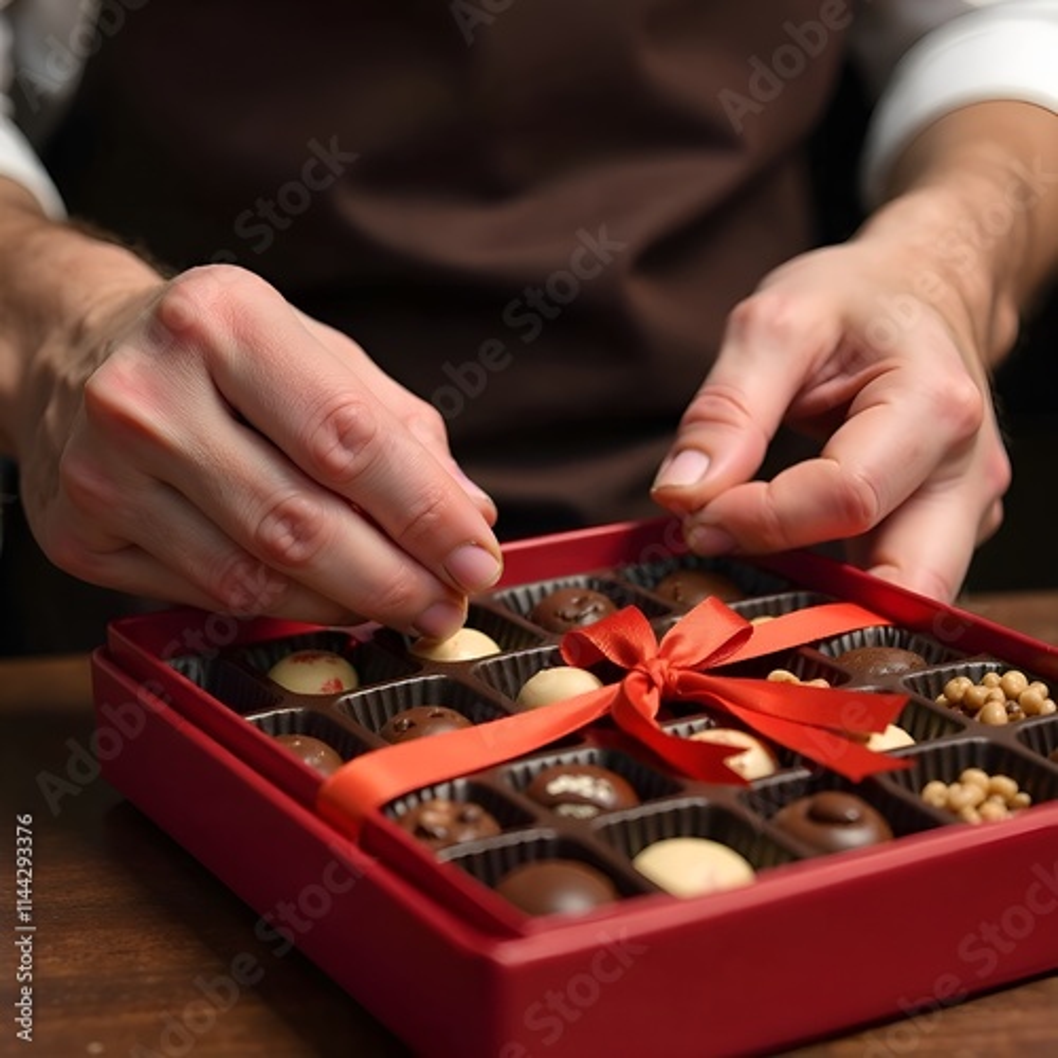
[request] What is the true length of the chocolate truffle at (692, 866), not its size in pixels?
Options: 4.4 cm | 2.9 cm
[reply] 2.9 cm
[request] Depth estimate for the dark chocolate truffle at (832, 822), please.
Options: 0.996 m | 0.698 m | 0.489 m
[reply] 0.698 m
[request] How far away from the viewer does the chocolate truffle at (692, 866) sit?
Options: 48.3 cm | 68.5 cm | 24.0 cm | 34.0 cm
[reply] 68.5 cm
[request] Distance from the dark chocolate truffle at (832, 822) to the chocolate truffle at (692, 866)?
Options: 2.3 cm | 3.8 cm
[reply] 3.8 cm
